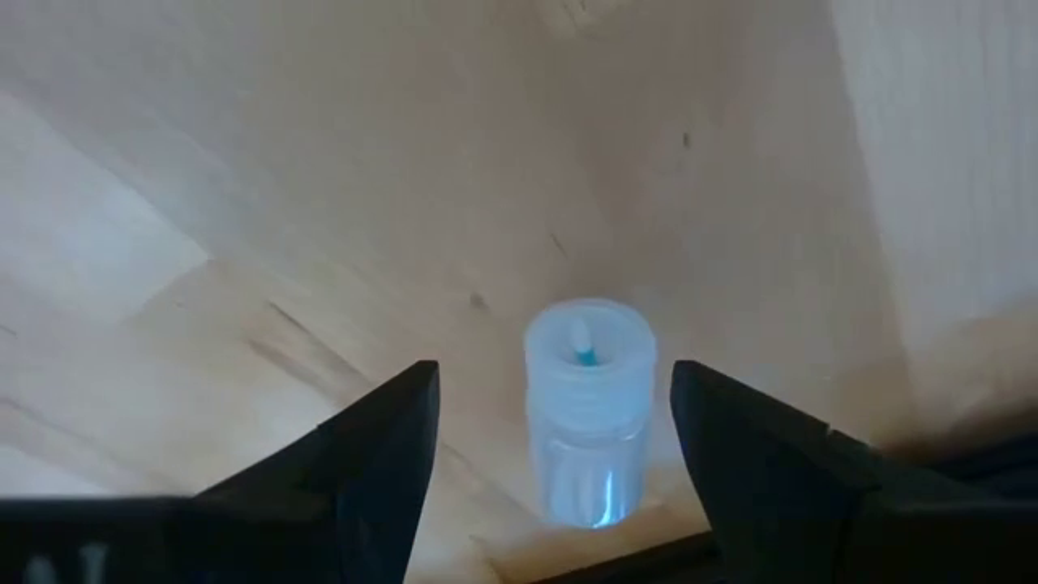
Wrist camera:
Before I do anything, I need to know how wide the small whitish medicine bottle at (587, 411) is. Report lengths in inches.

1.4 inches.

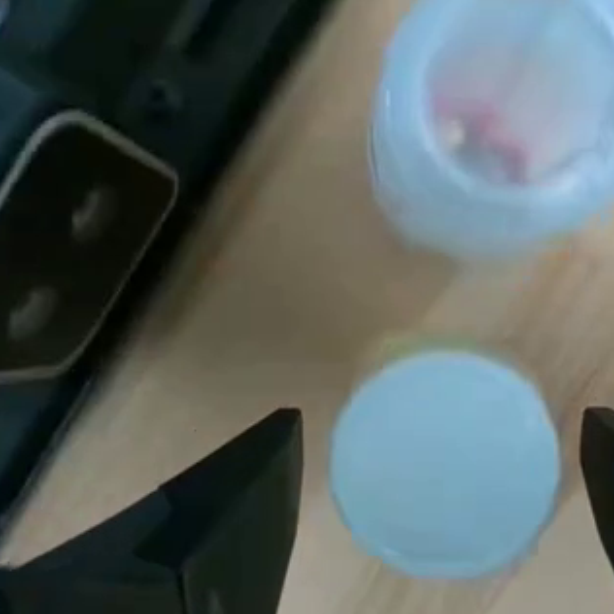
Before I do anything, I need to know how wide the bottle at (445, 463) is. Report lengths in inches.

1.1 inches.

